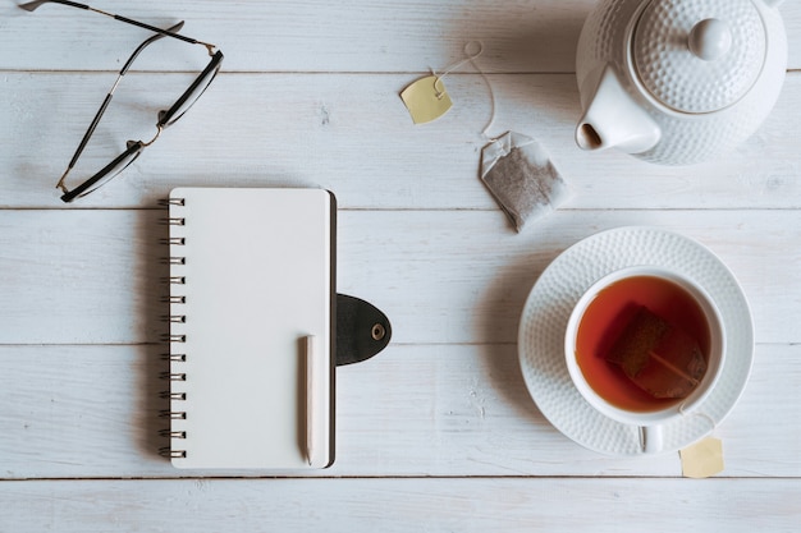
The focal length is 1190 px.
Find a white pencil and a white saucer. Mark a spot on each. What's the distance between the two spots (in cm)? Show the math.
White pencil: at (310, 396), depth ~ 74.6 cm
White saucer: at (575, 285), depth ~ 73.9 cm
Difference across the image ~ 18.0 cm
Depth difference = 74.6 - 73.9 = 0.7 cm
Total distance = sqrt(difference across the image**2 + depth difference**2) = sqrt(18.0**2 + 0.7**2) = 18.0 cm
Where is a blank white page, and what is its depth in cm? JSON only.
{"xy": [250, 326], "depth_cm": 75.4}
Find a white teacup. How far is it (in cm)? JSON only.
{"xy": [671, 408], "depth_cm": 71.6}
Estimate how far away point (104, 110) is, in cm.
75.3
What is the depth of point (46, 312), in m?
0.769
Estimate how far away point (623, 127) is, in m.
0.664
